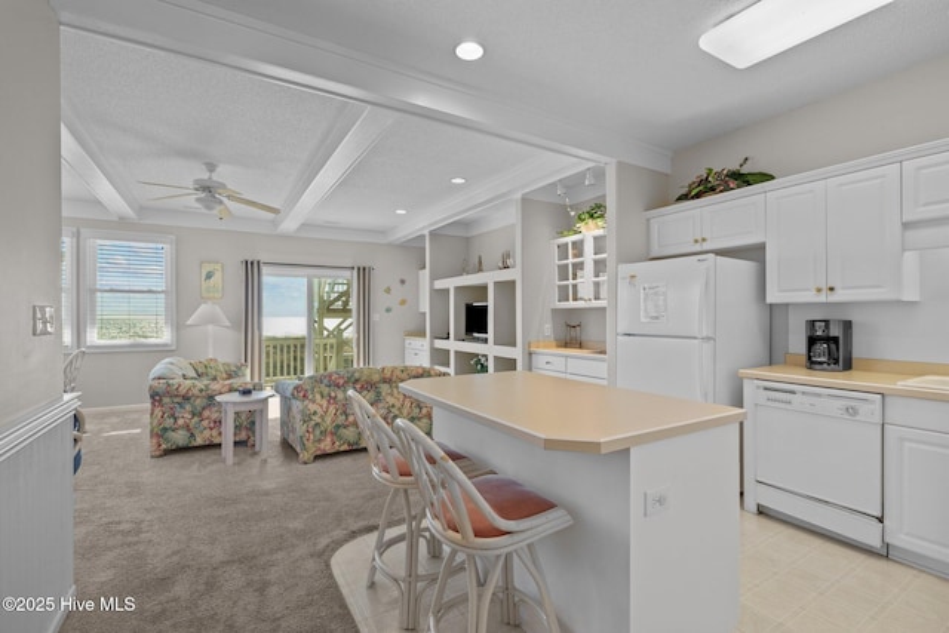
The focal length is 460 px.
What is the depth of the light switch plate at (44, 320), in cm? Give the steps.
Endpoints: (43, 304), (43, 336)
Physical size ≈ 11.7 cm
Size in pixels = 336 − 304 = 32 px
Depth = focal length × physical size / size in pixels = 460 × 11.7 / 32 = 168.2 cm
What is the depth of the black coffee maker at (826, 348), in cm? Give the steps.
Endpoints: (829, 319), (829, 371)
Physical size ≈ 32.9 cm
Size in pixels = 371 − 319 = 52 px
Depth = focal length × physical size / size in pixels = 460 × 32.9 / 52 = 291.0 cm
